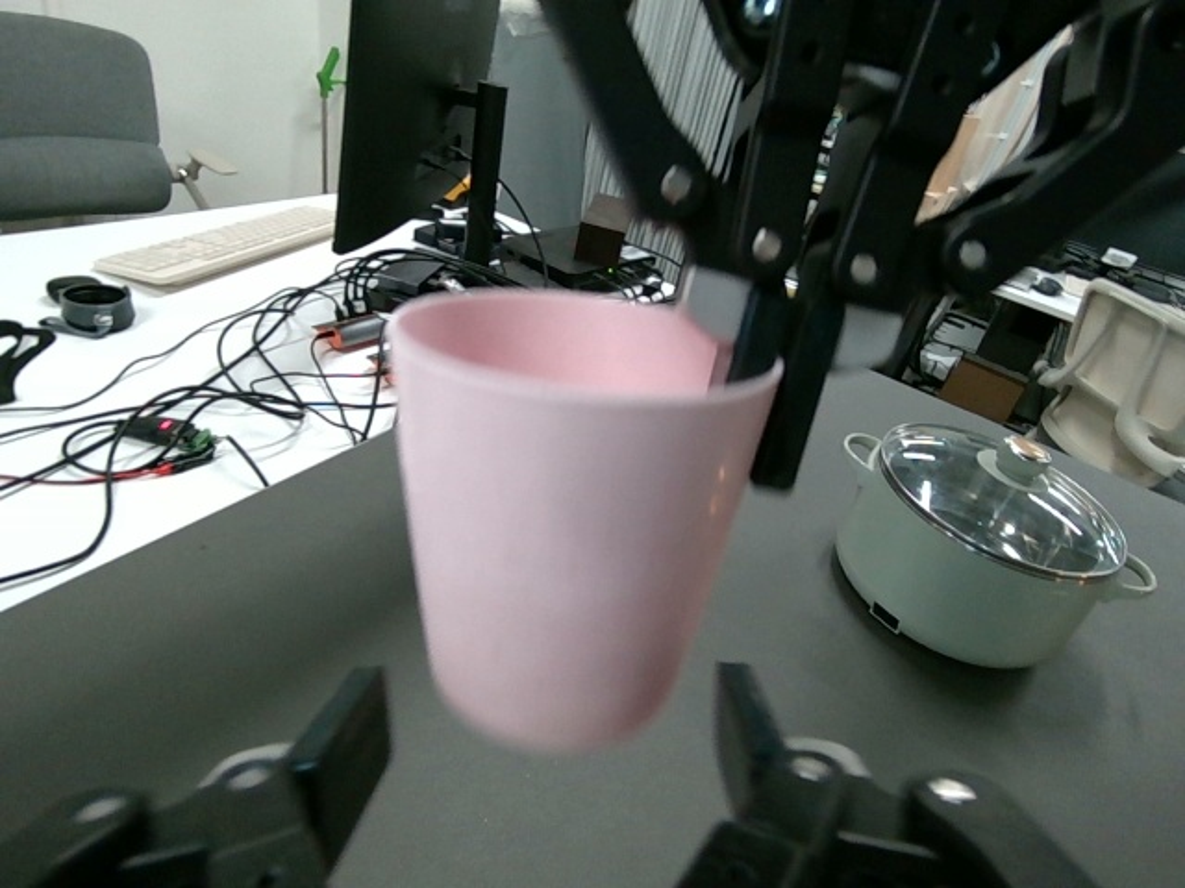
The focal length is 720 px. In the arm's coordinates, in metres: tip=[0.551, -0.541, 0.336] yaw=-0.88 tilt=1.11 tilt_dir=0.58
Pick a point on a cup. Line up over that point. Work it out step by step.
Cup: pixel (565, 537)
Spot straight below the gripper: (553, 722)
Gap right in the picture ≈ -0.007 m
Gap up in the picture ≈ -0.001 m
Picture right, in the arm's axes = (cos(yaw), sin(yaw)) = (cos(-0.88), sin(-0.88)) = (0.637, -0.771)
Picture up, in the arm's axes = (-sin(yaw), cos(yaw)) = (0.771, 0.637)
Move = gap right × picture right + gap up × picture up = -0.007 × (0.637, -0.771) + (-0.001) × (0.771, 0.637) = (-0.005, 0.005) m
Goal = tip + move = (0.551, -0.541) + (-0.005, 0.005) = (0.546, -0.536) m
Distance to move = √((-0.005)² + 0.005²) = 0.007 m
Already lined up (within 0.02 m)? 0.007 < 0.02, so yes
